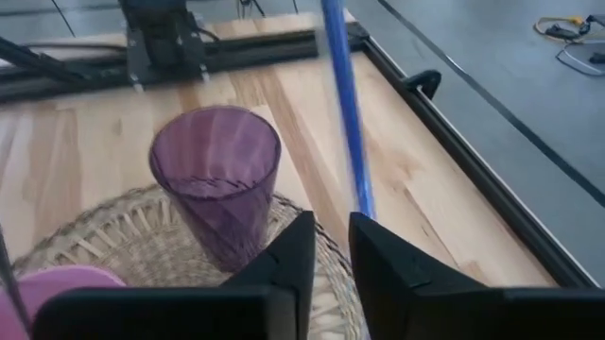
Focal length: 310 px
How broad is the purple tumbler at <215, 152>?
8.1 cm.

